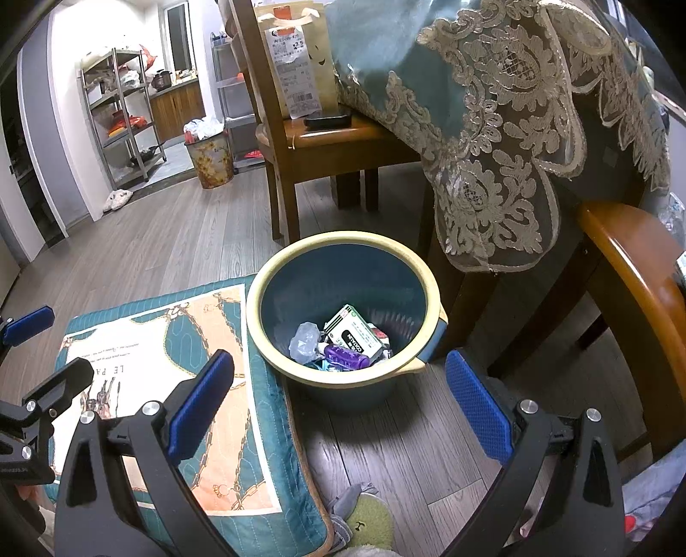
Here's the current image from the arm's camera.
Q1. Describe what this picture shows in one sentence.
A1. A robot or hand-held gripper with blue pads faces a round container with some trash in it, on a wood-look floor beside a patterned mat and a table with chairs.

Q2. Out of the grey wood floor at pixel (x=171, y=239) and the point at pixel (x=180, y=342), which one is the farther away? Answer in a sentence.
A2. That would be the grey wood floor.

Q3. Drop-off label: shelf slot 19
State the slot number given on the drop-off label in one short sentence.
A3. The label gives slot 19.

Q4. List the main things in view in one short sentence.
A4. There are a bin, a patterned mat, wooden chairs, a table with a lace-edged cloth, a paper bag and metal shelves.

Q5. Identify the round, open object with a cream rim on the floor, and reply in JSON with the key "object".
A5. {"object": "trash bin"}

